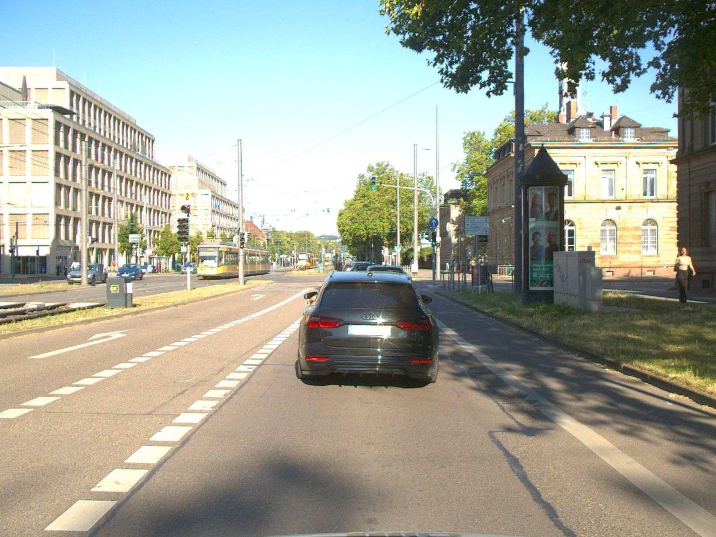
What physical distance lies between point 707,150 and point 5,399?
1074 inches

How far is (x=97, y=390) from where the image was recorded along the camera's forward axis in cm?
864

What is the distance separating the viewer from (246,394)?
8619mm

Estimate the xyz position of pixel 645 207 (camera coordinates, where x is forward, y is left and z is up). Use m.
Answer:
(58.42, -23.33, 4.70)

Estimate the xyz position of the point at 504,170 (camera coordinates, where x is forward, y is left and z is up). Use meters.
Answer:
(67.25, -13.66, 8.75)

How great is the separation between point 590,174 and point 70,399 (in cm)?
5578

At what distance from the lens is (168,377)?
967 cm

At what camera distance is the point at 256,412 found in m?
7.51

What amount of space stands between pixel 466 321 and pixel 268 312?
6236 millimetres

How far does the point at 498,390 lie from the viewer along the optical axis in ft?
30.3

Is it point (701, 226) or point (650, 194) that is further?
point (650, 194)

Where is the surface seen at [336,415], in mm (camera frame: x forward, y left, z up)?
(7417, 223, -1442)

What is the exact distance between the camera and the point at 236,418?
7.21 metres

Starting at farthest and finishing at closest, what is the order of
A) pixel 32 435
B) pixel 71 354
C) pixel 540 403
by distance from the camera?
pixel 71 354 > pixel 540 403 > pixel 32 435

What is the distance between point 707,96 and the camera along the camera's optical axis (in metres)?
20.8

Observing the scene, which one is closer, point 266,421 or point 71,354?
point 266,421

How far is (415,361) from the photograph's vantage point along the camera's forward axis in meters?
8.67

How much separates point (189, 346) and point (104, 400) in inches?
201

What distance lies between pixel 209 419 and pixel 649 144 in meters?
57.8

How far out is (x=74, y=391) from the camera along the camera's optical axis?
853cm

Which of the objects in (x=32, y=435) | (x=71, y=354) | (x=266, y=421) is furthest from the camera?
(x=71, y=354)

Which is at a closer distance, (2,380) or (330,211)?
(2,380)

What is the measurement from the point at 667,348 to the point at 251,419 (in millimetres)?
8231
